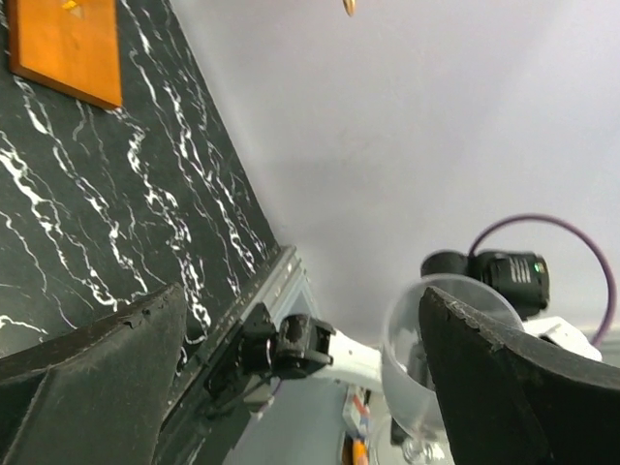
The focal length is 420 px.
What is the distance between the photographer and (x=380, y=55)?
2.220 ft

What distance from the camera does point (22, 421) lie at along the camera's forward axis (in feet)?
0.196

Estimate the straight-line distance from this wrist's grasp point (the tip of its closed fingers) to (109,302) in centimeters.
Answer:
39.5

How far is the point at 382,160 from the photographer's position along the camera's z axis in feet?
2.486

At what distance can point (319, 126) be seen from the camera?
2.491 feet

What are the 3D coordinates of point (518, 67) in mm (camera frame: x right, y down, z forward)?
(316, -250, 633)

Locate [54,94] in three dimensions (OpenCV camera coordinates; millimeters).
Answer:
(-280, -152, 455)

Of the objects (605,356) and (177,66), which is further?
(605,356)

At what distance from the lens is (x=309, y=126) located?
30.07 inches

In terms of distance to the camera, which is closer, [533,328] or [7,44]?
[533,328]

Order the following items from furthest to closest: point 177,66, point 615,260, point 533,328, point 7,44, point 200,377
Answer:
point 615,260, point 177,66, point 200,377, point 7,44, point 533,328

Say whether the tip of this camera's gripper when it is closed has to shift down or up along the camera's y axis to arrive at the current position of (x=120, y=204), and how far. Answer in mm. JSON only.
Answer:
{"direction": "up", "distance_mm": 53}

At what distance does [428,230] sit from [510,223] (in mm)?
142

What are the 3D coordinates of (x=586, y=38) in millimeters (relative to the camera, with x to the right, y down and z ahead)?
(394, -276, 593)

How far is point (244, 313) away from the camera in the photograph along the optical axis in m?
0.697

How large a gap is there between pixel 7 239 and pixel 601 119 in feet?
2.588

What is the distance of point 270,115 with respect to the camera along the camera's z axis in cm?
77.4

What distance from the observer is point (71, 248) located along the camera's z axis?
439mm

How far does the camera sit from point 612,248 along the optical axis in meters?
0.723

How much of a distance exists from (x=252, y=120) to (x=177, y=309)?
0.699 meters

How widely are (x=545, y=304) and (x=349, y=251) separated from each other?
487 millimetres

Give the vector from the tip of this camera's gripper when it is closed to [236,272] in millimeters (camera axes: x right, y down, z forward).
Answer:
(-120, 49, 555)

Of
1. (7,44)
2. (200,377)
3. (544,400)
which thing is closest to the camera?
(544,400)

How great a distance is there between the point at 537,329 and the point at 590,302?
1.788ft

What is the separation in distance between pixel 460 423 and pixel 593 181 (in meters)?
0.731

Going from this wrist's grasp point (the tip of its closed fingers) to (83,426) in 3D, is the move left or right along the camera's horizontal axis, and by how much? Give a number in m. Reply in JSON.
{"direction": "left", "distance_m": 0.039}

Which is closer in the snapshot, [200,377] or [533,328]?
[533,328]
